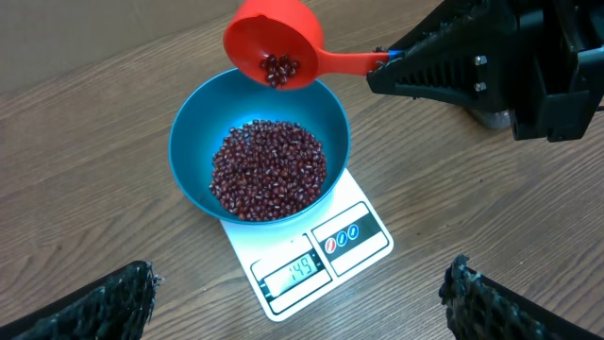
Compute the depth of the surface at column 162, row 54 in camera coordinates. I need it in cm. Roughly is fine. Close to 46 cm.
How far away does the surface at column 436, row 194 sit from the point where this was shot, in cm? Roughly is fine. Around 37 cm.
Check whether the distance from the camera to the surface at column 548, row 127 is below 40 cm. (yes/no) Yes
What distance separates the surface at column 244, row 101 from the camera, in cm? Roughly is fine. Looks like 34 cm.
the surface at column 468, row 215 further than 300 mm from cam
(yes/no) Yes
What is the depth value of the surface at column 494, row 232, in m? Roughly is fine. Depth: 0.35 m.
